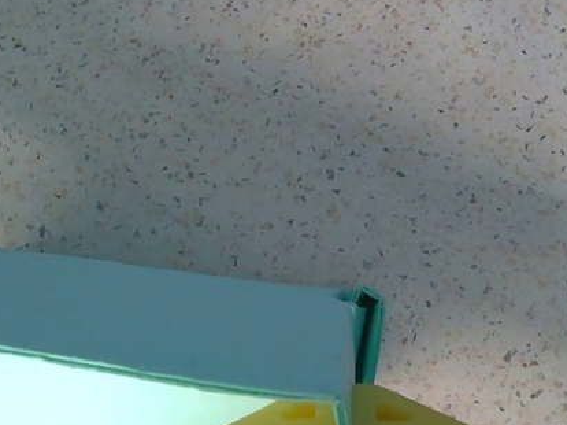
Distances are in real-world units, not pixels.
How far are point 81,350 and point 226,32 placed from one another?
18.7cm

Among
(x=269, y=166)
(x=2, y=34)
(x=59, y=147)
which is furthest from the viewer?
(x=2, y=34)

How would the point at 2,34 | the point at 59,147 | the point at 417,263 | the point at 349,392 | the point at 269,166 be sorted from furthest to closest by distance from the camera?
the point at 2,34 → the point at 59,147 → the point at 269,166 → the point at 417,263 → the point at 349,392

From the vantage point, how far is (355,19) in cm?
23.4

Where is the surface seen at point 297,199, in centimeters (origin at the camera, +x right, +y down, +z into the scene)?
(0.6, -0.5, 21.9)

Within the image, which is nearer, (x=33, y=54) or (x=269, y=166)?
(x=269, y=166)

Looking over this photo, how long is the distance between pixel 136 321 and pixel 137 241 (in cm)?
13.8

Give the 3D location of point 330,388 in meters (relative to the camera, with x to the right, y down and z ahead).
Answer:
(0.007, 0.026, 0.078)

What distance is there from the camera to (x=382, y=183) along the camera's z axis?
0.215 m

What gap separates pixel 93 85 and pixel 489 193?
0.587 ft

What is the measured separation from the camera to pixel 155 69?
0.808ft

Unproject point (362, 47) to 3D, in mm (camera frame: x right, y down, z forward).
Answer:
(34, -72, 230)

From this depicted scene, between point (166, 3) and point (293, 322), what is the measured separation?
20.4cm

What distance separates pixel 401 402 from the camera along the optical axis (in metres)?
0.081

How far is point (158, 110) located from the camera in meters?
0.241

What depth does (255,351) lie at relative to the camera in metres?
0.087

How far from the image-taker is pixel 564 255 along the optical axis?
19.4cm

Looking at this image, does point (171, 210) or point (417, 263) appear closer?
point (417, 263)

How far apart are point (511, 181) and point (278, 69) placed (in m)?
0.109

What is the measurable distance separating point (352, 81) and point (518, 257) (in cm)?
9.9

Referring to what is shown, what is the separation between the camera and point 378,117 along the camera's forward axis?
0.222 m

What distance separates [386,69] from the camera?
0.226 meters

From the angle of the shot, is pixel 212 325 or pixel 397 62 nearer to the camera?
pixel 212 325
